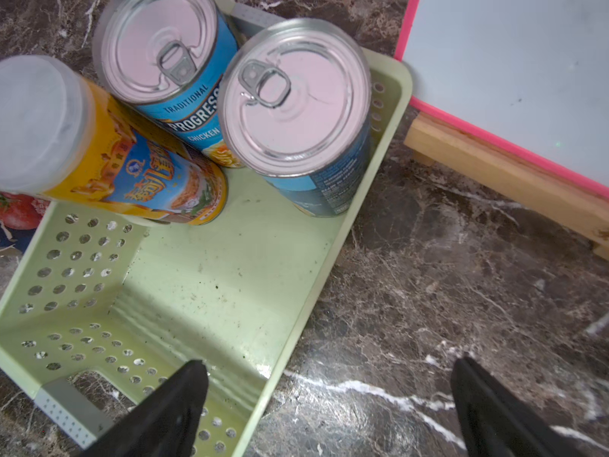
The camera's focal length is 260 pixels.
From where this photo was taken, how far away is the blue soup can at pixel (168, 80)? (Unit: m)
About 0.163 m from the camera.

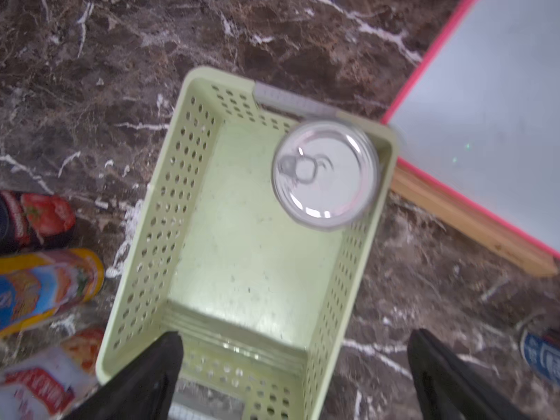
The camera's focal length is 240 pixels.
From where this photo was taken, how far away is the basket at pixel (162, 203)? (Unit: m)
About 0.251 m from the camera.

